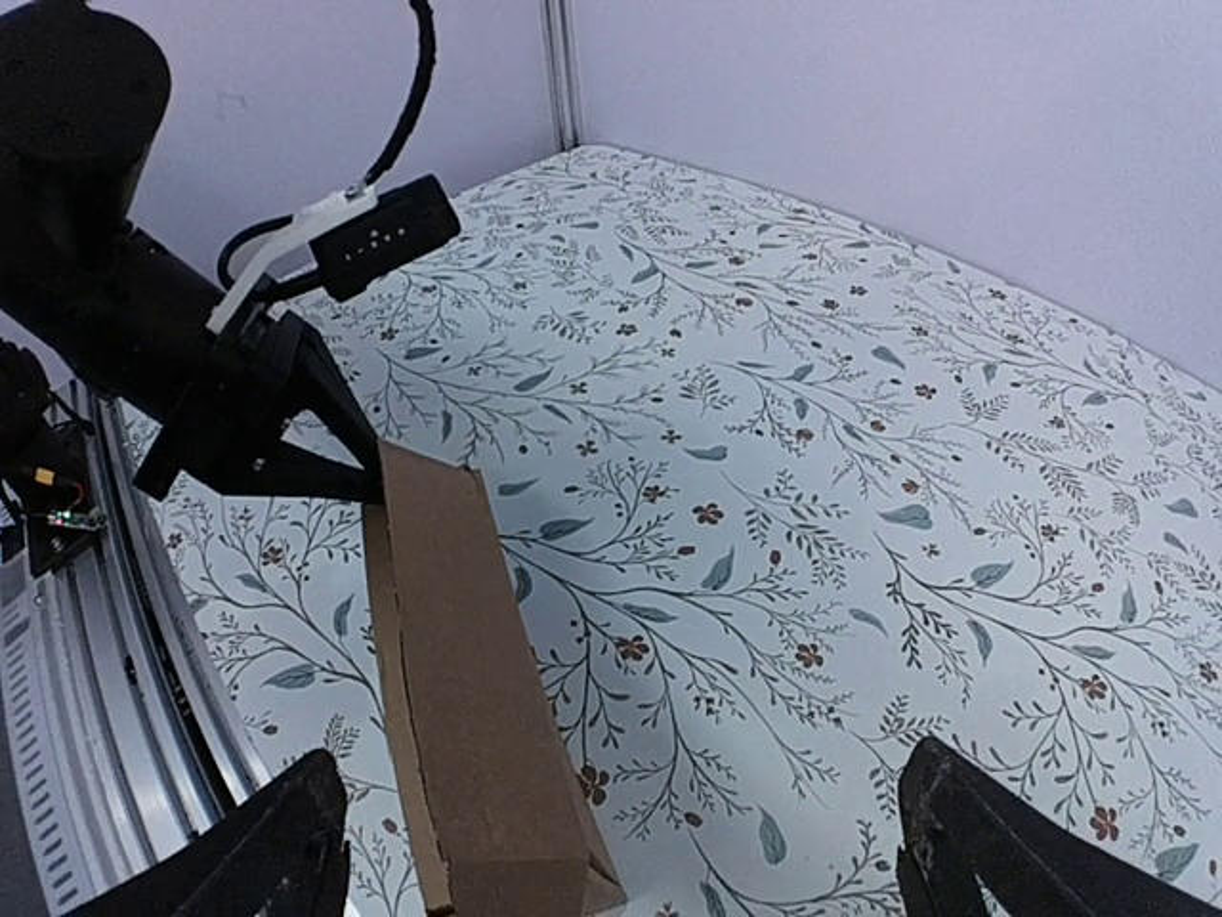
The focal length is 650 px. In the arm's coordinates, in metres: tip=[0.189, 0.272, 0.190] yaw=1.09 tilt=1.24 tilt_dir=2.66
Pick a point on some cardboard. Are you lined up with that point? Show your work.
Cardboard: pixel (506, 845)
Where the gripper would land if lowered straight down: (627, 914)
Error right in the picture ≈ -0.030 m
Error up in the picture ≈ 0.006 m
Picture right, in the arm's axes = (cos(yaw), sin(yaw)) = (cos(1.09), sin(1.09)) = (0.462, 0.887)
Picture up, in the arm's axes = (-sin(yaw), cos(yaw)) = (-0.887, 0.462)
Move = error right × picture right + error up × picture up = -0.030 × (0.462, 0.887) + 0.006 × (-0.887, 0.462) = (-0.019, -0.024) m
Goal = tip + move = (0.189, 0.272) + (-0.019, -0.024) = (0.170, 0.248) m
Length of the move = √((-0.019)² + (-0.024)²) = 0.031 m
Lined up (within 0.02 m)? 0.031 ≥ 0.02, so no
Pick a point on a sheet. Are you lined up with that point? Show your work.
Sheet: pixel (842, 501)
Where the gripper would land if lowered straight down: (627, 914)
Error right in the picture ≈ 0.135 m
Error up in the picture ≈ 0.218 m
Picture right, in the arm's axes = (cos(yaw), sin(yaw)) = (cos(1.09), sin(1.09)) = (0.462, 0.887)
Picture up, in the arm's axes = (-sin(yaw), cos(yaw)) = (-0.887, 0.462)
Move = error right × picture right + error up × picture up = 0.135 × (0.462, 0.887) + 0.218 × (-0.887, 0.462) = (-0.131, 0.220) m
Goal = tip + move = (0.189, 0.272) + (-0.131, 0.220) = (0.058, 0.492) m
Length of the move = √((-0.131)² + 0.220²) = 0.256 m
Lined up (within 0.02 m)? 0.256 ≥ 0.02, so no
